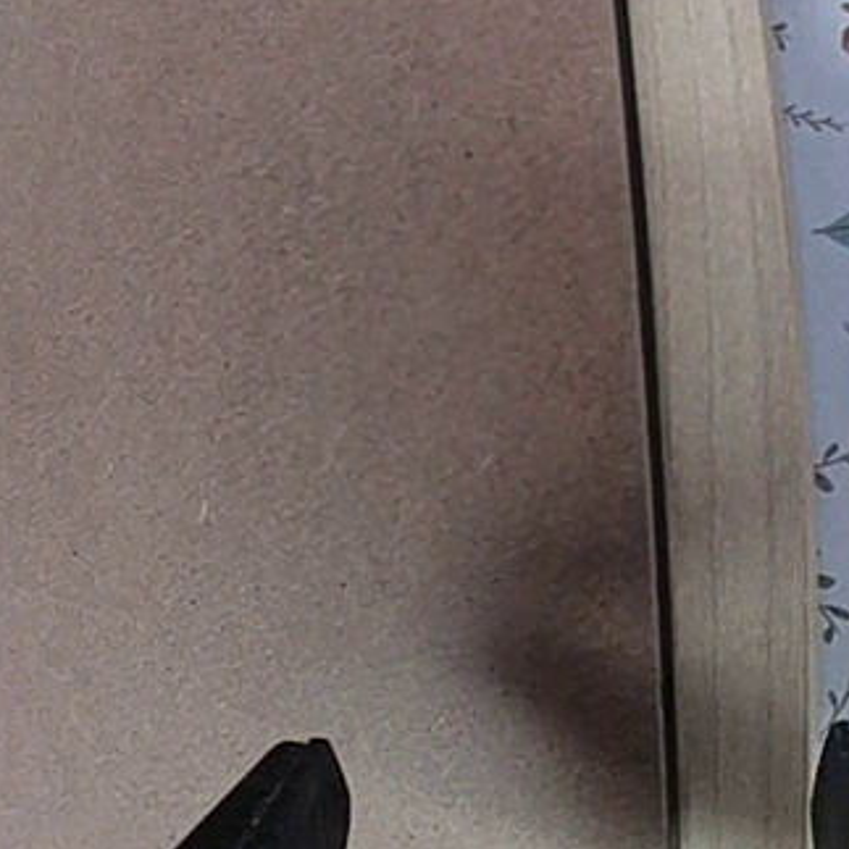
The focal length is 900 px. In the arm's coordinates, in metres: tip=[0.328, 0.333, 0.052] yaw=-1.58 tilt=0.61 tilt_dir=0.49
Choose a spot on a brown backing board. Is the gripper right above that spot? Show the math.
Brown backing board: pixel (185, 329)
Spot straight below the gripper: (626, 718)
Offset right in the picture ≈ -0.073 m
Offset up in the picture ≈ 0.057 m
Picture right, in the arm's axes = (cos(yaw), sin(yaw)) = (cos(-1.58), sin(-1.58)) = (-0.009, -1.000)
Picture up, in the arm's axes = (-sin(yaw), cos(yaw)) = (1.000, -0.009)
Move = offset right · picture right + offset up · picture up = -0.073 · (-0.009, -1.000) + 0.057 · (1.000, -0.009) = (0.058, 0.072) m
New position = tip + move = (0.328, 0.333) + (0.058, 0.072) = (0.386, 0.405) m
Length of the move = √(0.058² + 0.072²) = 0.092 m
Lined up (within 0.02 m)? 0.092 ≥ 0.02, so no
